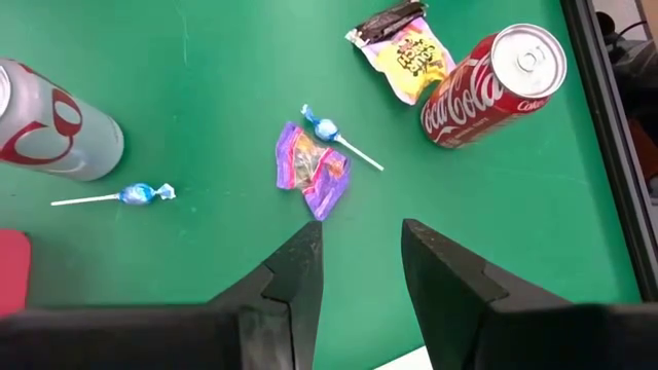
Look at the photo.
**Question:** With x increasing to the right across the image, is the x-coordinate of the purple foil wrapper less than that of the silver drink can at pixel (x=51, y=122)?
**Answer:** no

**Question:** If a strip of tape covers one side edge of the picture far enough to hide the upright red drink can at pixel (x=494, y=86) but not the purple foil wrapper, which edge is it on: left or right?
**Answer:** right

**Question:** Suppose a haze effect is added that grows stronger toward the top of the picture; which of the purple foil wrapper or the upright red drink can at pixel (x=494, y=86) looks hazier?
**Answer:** the upright red drink can

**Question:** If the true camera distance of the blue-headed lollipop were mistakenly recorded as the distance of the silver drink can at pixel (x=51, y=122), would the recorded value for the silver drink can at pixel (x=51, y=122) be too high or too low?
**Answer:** too high

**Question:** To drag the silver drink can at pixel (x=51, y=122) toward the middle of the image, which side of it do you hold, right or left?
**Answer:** right

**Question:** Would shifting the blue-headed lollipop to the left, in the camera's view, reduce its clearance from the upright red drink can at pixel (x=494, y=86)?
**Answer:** no

